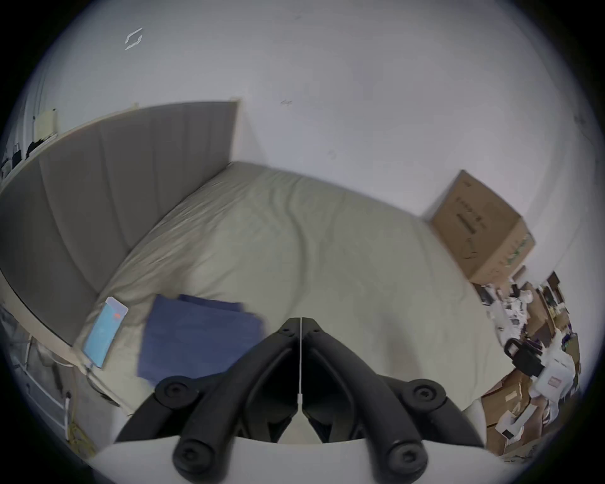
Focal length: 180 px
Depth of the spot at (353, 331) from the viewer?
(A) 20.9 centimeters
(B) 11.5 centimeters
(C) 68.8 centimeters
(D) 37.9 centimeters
(D)
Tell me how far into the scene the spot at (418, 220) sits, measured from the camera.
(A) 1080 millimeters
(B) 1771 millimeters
(A)
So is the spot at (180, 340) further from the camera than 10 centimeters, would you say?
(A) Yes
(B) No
(A)
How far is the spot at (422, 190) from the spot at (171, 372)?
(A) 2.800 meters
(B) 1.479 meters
(B)
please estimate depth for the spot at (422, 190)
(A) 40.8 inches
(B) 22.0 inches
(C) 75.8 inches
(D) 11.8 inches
(A)
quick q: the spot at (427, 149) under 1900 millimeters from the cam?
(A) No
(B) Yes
(B)
